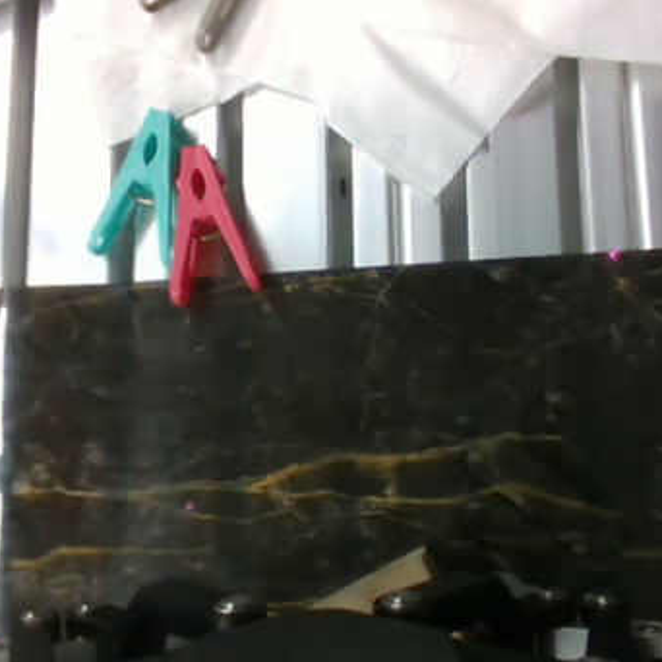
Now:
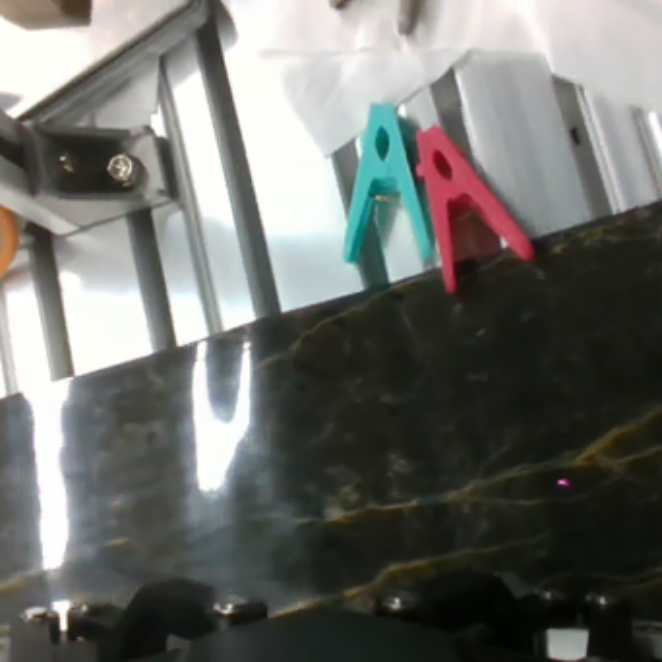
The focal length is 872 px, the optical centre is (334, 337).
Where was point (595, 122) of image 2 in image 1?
[359, 179]
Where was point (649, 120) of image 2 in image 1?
[402, 191]
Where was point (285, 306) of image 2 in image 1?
[30, 281]
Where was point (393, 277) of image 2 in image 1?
[138, 278]
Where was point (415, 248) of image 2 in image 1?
[159, 255]
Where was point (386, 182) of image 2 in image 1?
[145, 187]
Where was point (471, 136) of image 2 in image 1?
[244, 162]
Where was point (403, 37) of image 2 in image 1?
[202, 54]
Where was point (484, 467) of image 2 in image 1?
[169, 475]
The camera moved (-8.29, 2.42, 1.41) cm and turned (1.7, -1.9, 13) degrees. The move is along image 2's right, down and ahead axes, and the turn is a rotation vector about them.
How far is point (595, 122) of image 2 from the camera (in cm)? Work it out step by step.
In image 1: (359, 179)
Lens distortion: small
Without the rotation = (359, 179) rotated by (-1.7, 1.9, -13) degrees = (354, 200)
Shift in x = 354 - 595 = -241 px
Pixels from centre = 354 - 334 = 20 px
Depth = (focal length * move right - pixels from centre * move ahead) / shift = (872 * (-8.29) - 20 * 1.41) / (-241) = (-7228.88 - 28.2) / (-241) = -7257.08 / (-241) = 30.1 cm
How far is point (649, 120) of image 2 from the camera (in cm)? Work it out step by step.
In image 1: (402, 191)
Lens distortion: small
Without the rotation = (402, 191) rotated by (-1.7, 1.9, -13) degrees = (399, 202)
Shift in x = 399 - 649 = -250 px
Pixels from centre = 399 - 334 = 65 px
Depth = (focal length * move right - pixels from centre * move ahead) / shift = (872 * (-8.29) - 65 * 1.41) / (-250) = (-7228.88 - 91.65) / (-250) = -7320.53 / (-250) = 29.3 cm
